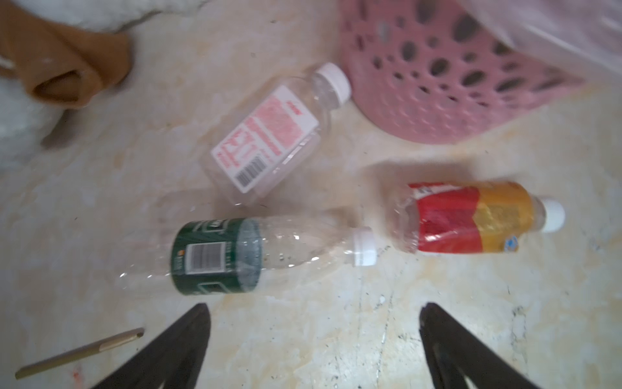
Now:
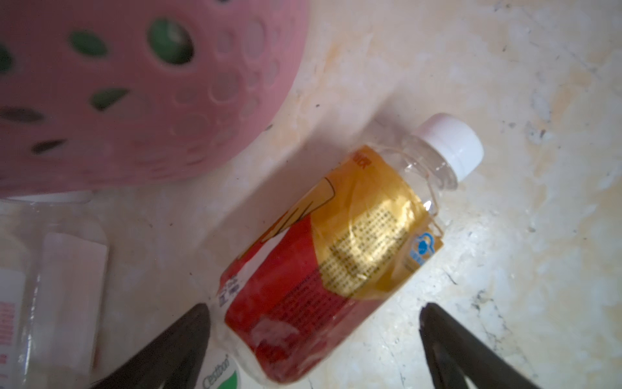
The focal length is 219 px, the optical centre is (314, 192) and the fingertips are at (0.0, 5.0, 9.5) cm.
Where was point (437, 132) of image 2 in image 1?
[548, 201]
